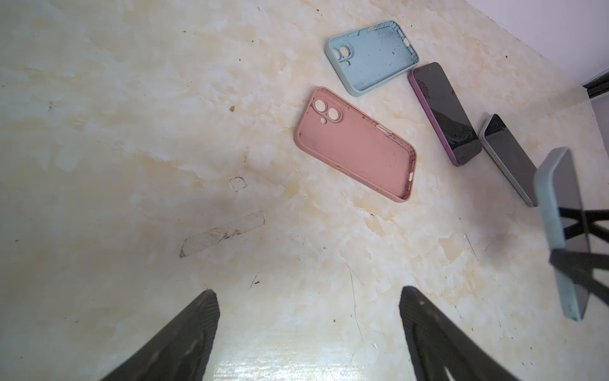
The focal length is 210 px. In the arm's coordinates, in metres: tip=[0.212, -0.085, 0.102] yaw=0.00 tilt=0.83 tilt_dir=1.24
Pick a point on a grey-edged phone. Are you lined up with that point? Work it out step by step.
Grey-edged phone: at (509, 158)
Where the gripper would land if lowered straight down: (268, 281)
Gap right in the picture ≈ 0.378 m
Gap up in the picture ≈ 0.153 m
Picture right, in the arm's axes = (cos(yaw), sin(yaw)) = (cos(0.00), sin(0.00)) = (1.000, 0.000)
Picture up, in the arm's axes = (-sin(yaw), cos(yaw)) = (0.000, 1.000)
Move = gap right × picture right + gap up × picture up = 0.378 × (1.000, 0.000) + 0.153 × (0.000, 1.000) = (0.378, 0.153) m
Target = tip + move = (0.212, -0.085) + (0.378, 0.153) = (0.590, 0.068) m
Length of the move = √(0.378² + 0.153²) = 0.408 m
Lined up (within 0.02 m)? 0.408 ≥ 0.02, so no
